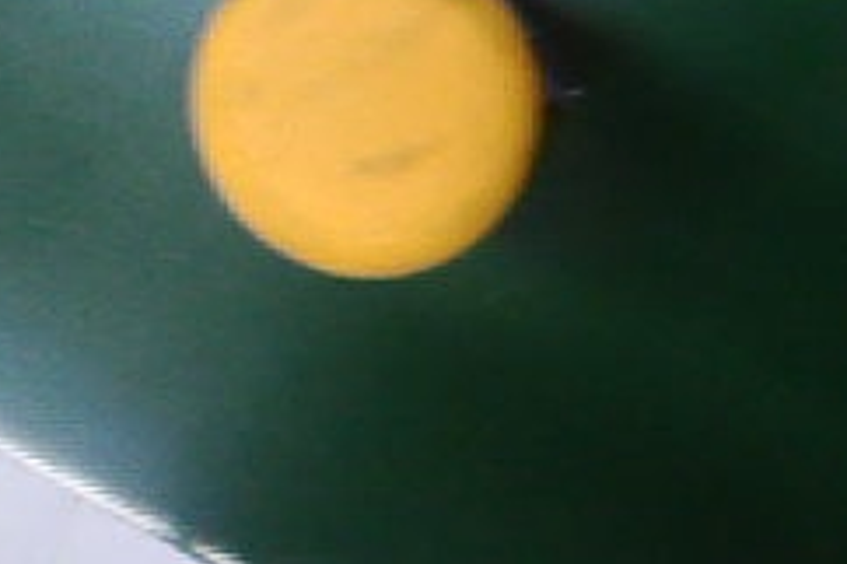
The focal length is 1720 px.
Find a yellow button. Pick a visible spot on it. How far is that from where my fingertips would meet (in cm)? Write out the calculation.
Where the fingertips would meet: pixel (480, 555), depth ≈ 11.7 cm
Yellow button: pixel (365, 78), depth ≈ 15.0 cm
Forward = object depth - fingertip depth = 15.0 - 11.7 = 3.3 cm
Right of the fingertips ≈ -0.9 cm
Down from the fingertips ≈ -3.2 cm
Distance = sqrt(forward^2 + right^2 + down^2) = sqrt(3.3^2 + (-0.9)^2 + (-3.2)^2) = 4.7 cm
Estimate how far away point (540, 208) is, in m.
0.256
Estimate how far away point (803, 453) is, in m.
0.253
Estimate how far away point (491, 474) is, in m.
0.259
